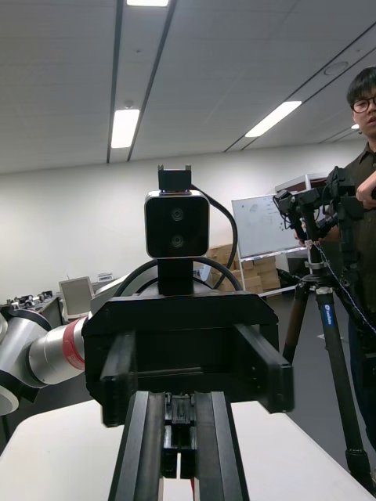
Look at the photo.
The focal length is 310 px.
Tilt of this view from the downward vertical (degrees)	89
